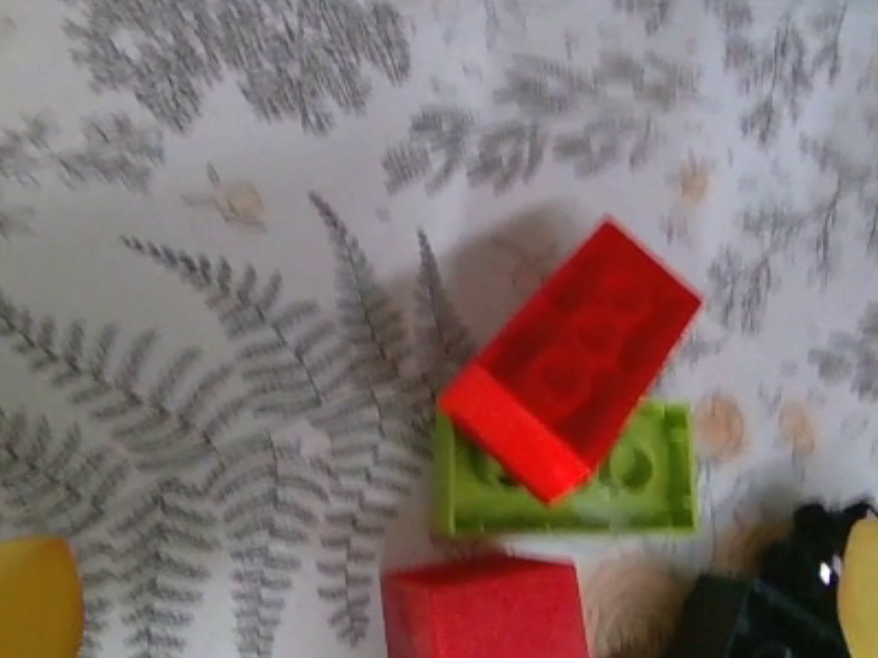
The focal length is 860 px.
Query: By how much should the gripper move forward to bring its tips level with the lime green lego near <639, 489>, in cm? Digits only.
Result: 9
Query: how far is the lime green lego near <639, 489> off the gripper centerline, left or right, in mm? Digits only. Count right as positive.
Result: +44
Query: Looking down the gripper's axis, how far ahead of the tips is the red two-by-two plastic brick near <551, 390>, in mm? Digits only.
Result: 75
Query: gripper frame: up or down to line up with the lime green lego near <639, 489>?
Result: down
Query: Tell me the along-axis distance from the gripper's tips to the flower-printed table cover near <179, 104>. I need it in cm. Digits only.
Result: 12
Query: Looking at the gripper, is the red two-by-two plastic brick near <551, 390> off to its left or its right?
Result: right
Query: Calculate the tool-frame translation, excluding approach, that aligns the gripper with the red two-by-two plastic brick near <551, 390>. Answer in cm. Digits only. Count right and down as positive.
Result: +2, +3
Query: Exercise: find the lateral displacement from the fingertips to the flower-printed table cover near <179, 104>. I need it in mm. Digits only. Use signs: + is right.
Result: -63
